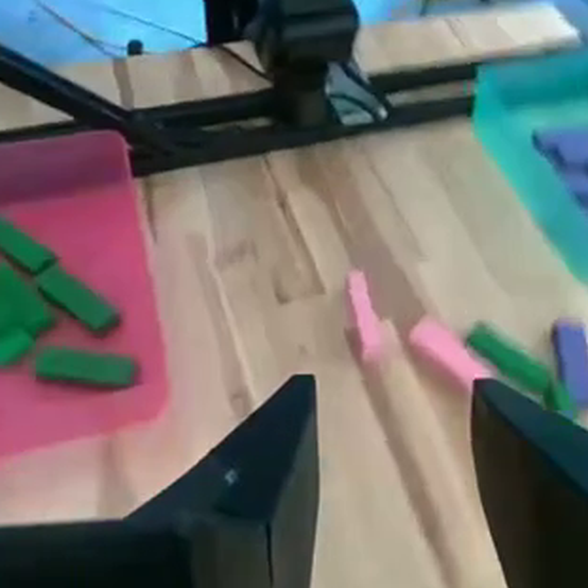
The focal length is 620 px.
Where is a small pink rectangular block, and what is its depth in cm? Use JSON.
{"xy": [356, 280], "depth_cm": 52.3}
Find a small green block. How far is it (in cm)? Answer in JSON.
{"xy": [63, 288], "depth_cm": 49.5}
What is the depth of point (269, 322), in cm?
51.5
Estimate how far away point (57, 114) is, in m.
0.621
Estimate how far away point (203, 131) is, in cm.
60.5
